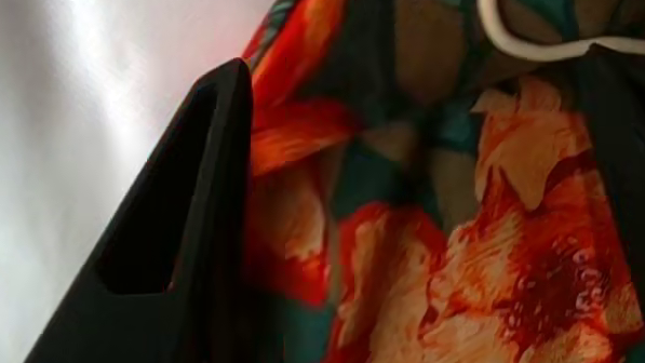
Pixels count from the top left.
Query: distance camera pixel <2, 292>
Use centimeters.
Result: 16.9
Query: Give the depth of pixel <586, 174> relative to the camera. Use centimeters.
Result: 20.1
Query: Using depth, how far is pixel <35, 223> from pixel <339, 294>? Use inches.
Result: 3.0
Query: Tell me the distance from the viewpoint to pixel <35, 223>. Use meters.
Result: 0.167
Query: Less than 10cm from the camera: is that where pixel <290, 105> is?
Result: Nope.
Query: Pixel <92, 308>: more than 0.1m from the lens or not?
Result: Nope.
